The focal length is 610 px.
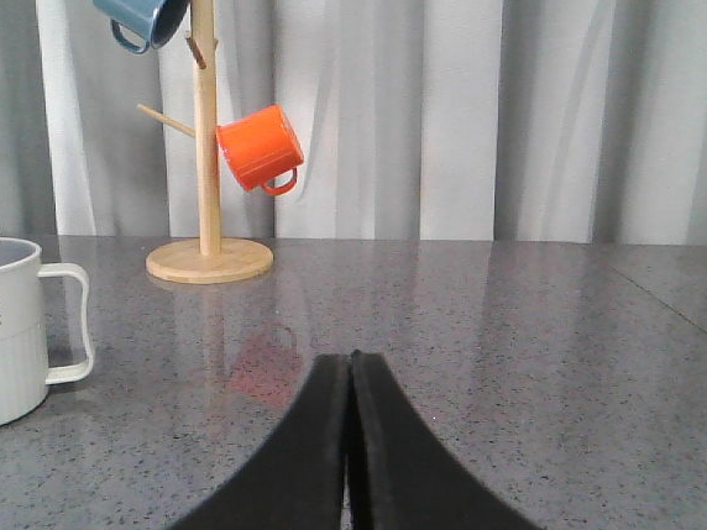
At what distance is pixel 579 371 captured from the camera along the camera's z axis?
0.45 metres

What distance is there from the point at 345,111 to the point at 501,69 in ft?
0.62

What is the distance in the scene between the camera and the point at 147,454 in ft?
1.11

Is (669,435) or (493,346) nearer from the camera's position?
(669,435)

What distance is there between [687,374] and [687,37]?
44.9cm

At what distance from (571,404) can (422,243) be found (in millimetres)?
381

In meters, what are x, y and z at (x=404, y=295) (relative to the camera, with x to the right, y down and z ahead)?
(0.049, 0.030, 0.586)

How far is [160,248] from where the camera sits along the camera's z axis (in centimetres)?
67.4

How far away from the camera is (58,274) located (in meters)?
0.38

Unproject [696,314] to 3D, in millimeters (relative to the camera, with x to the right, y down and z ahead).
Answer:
(311, 45, 562)

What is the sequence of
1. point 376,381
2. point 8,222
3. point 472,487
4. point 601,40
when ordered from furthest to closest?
1. point 8,222
2. point 601,40
3. point 376,381
4. point 472,487

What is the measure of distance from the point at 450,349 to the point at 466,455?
0.14 m

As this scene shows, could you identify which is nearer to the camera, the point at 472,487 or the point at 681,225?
the point at 472,487

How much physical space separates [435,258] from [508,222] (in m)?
0.14

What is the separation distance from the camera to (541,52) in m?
0.71

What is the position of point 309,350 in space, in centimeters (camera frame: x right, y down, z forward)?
(-3.4, 6.5, 46.7)

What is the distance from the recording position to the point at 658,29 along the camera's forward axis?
71.2 centimetres

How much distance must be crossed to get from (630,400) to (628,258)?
1.180 ft

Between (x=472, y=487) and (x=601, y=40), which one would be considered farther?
(x=601, y=40)

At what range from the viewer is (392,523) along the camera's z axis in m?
0.06

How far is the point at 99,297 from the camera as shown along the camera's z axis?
0.56 m

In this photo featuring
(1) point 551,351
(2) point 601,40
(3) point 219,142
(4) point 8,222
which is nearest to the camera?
(1) point 551,351

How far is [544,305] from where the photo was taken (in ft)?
1.88
